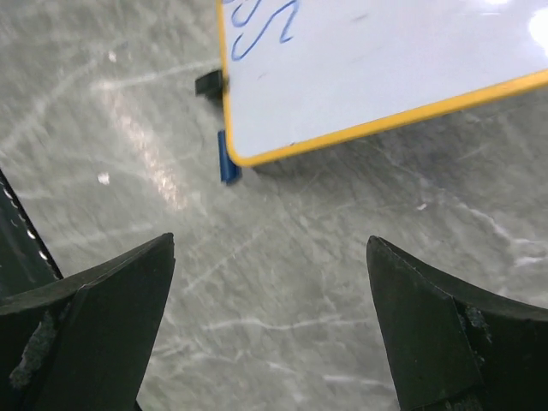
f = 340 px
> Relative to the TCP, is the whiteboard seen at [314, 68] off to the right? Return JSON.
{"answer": true}
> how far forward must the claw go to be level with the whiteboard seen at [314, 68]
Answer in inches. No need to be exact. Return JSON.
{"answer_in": 5}
